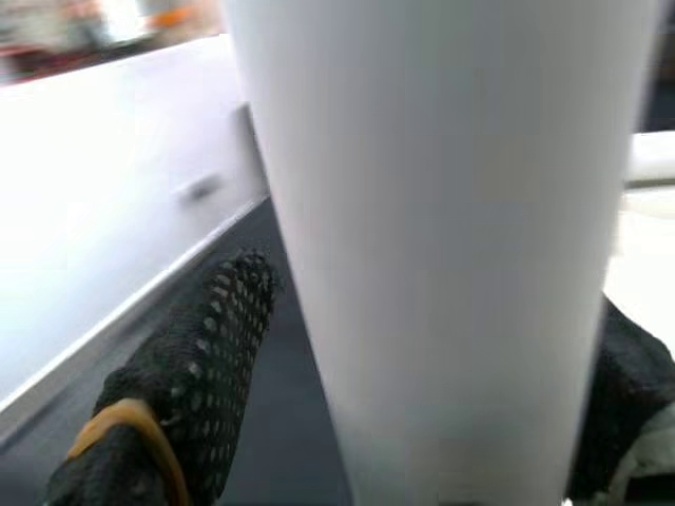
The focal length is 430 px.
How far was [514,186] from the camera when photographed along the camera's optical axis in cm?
3.8

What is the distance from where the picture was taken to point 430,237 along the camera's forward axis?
1.68 inches

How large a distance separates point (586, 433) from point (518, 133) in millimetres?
47

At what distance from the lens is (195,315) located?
6.4 centimetres

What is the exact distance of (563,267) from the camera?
0.045m

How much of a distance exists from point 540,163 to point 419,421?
3.4 centimetres

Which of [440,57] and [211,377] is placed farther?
[211,377]

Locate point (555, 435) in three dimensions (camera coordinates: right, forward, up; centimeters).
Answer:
(2.8, 5.3, -2.3)

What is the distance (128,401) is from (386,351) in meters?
0.034

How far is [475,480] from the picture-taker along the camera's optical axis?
0.055 meters

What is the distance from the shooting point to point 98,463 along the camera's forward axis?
0.173ft

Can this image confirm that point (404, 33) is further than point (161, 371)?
No

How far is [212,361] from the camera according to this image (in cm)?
6.2

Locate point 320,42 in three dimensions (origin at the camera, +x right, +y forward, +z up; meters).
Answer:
(-0.001, 0.038, 0.018)

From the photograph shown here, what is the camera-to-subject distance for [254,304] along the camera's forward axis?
8.0cm

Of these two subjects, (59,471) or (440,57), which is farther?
(59,471)
